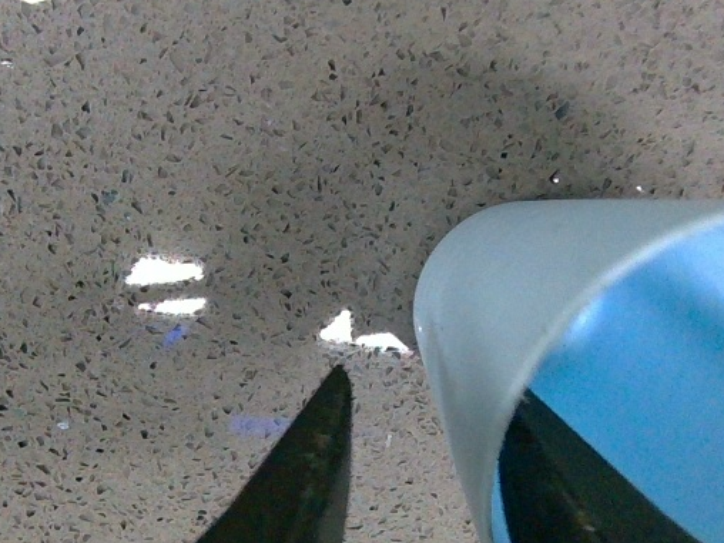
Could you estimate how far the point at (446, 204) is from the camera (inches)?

approx. 6.2 inches

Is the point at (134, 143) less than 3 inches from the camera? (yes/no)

no

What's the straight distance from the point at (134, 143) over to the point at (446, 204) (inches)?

approx. 3.2 inches

